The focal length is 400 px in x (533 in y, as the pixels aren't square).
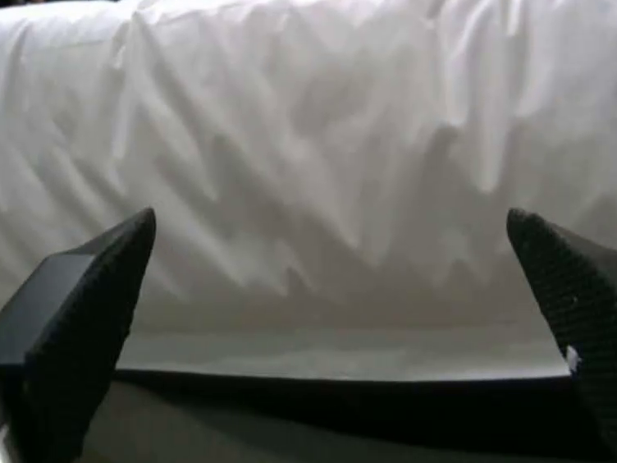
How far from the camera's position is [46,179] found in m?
0.40

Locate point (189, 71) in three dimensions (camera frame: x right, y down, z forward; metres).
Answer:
(-0.108, -0.109, 0.354)

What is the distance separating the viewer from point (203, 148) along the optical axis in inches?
14.04

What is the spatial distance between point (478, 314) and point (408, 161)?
0.381 ft

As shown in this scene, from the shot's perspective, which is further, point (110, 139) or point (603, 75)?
point (110, 139)

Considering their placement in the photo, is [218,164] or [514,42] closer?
[514,42]

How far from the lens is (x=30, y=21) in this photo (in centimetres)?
39.9

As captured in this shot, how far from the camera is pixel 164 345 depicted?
16.78 inches

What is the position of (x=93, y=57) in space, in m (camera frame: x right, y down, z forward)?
(-0.211, -0.127, 0.378)

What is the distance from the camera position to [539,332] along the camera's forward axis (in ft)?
1.14

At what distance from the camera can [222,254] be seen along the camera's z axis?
0.37 metres

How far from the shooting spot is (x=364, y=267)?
34.5 centimetres

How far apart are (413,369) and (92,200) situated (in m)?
0.34

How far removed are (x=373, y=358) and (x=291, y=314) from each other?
0.08 m

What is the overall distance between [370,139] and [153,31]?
217 mm

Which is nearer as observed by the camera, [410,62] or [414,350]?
[410,62]

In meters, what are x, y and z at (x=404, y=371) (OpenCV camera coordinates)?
(0.087, 0.095, 0.368)

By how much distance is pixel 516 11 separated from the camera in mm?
302

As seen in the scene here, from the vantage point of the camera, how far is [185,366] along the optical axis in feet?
1.42

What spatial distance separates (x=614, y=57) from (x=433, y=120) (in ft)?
0.43

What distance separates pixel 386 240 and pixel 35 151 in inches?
14.21
